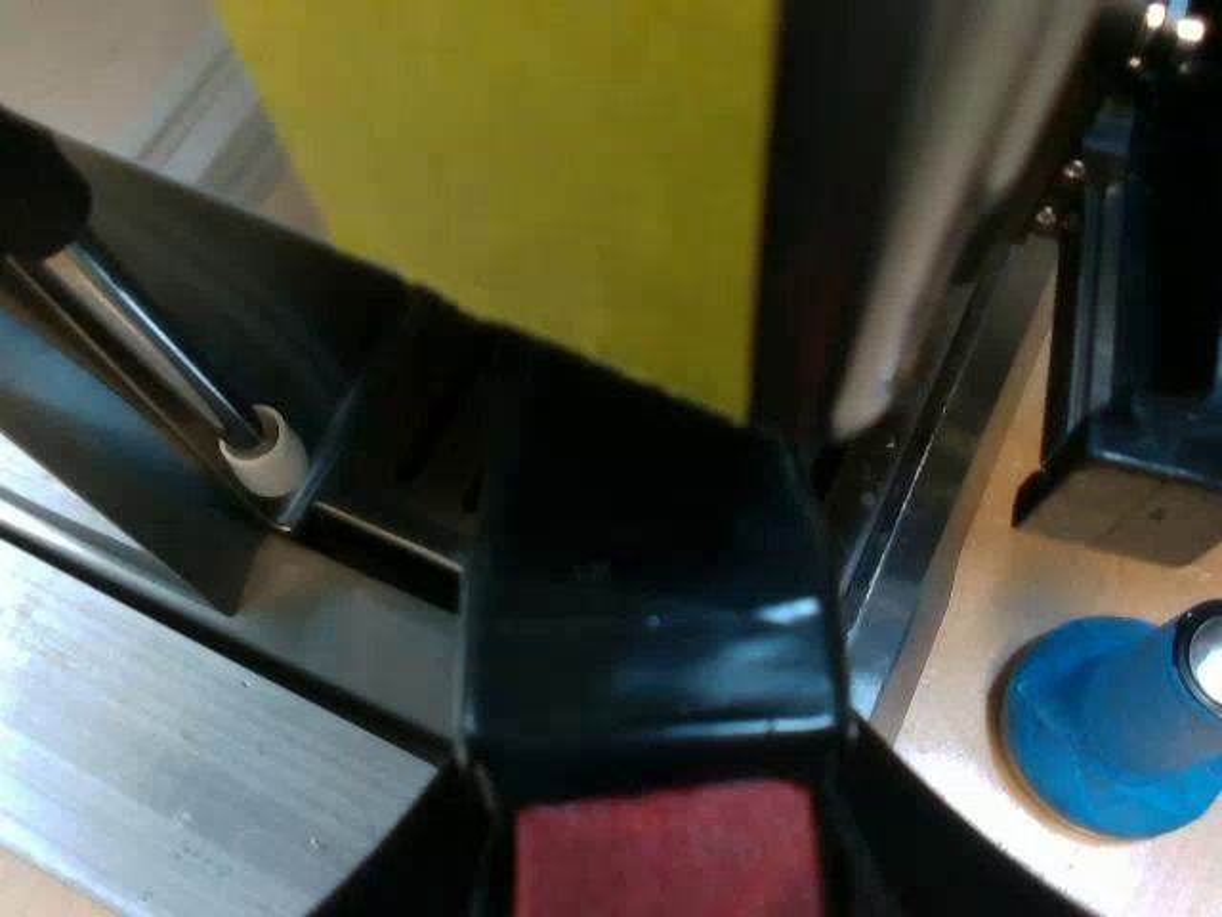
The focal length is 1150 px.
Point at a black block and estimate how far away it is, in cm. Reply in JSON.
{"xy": [1146, 383], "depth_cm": 11.6}
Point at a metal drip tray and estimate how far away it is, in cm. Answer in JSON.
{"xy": [172, 765], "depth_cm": 23.6}
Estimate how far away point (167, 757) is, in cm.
23.6
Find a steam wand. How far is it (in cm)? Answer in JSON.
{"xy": [153, 354], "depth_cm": 19.1}
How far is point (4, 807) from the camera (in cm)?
23.4
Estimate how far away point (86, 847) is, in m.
0.230
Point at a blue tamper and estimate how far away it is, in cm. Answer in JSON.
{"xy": [1117, 717], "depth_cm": 24.2}
